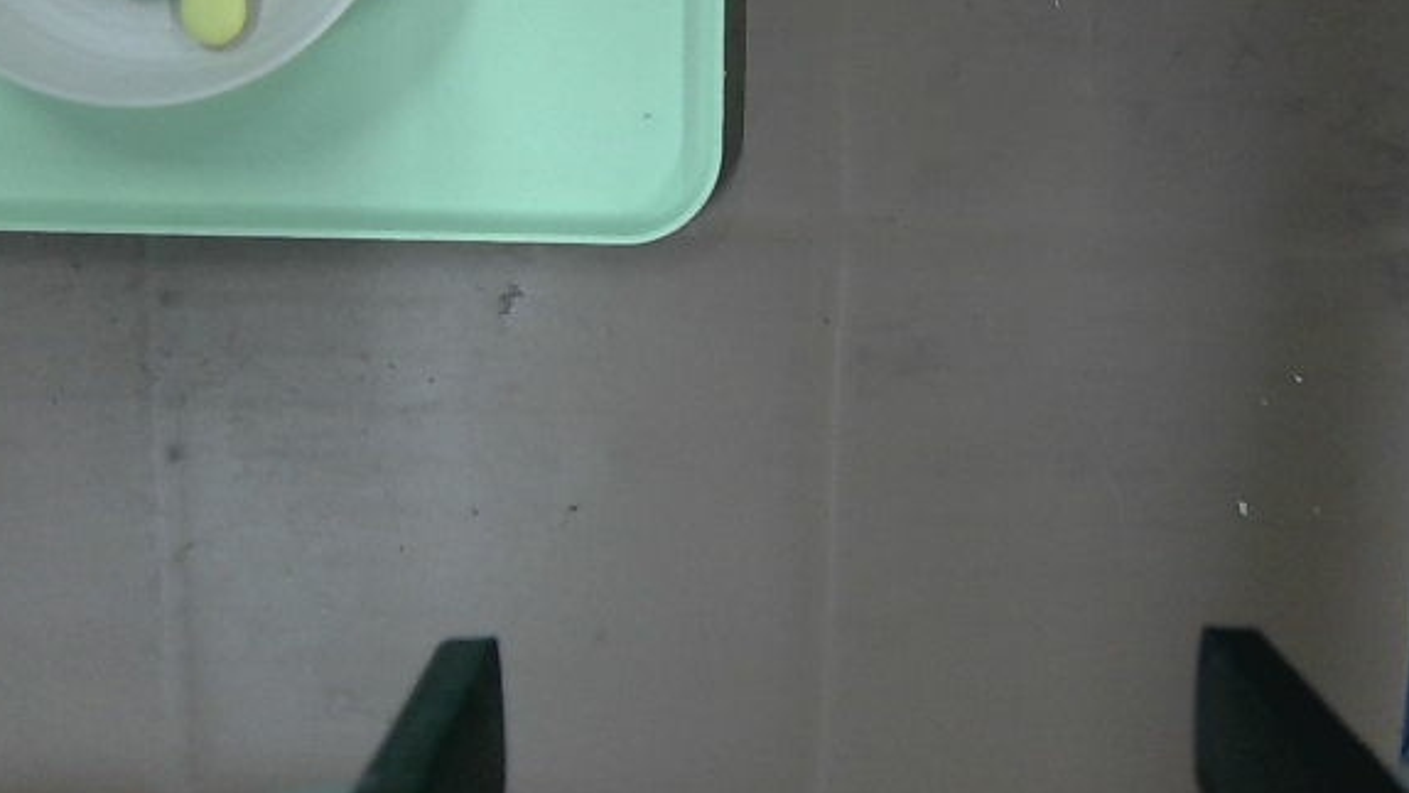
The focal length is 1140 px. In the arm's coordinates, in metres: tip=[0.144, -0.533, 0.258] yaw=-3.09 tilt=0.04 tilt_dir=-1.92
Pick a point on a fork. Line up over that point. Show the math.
Fork: at (209, 15)
Where the gripper would land: (787, 360)
Gap right in the image ≈ -0.196 m
Gap up in the image ≈ 0.128 m
Image right, in the arm's axes = (cos(yaw), sin(yaw)) = (cos(-3.09), sin(-3.09)) = (-0.999, -0.052)
Image up, in the arm's axes = (-sin(yaw), cos(yaw)) = (0.052, -0.999)
Move = gap right · image right + gap up · image up = -0.196 · (-0.999, -0.052) + 0.128 · (0.052, -0.999) = (0.202, -0.118) m
Goal = tip + move = (0.144, -0.533) + (0.202, -0.118) = (0.346, -0.651) m
Distance to move = √(0.202² + (-0.118)²) = 0.234 m
Already lined up (within 0.02 m)? 0.234 ≥ 0.02, so no
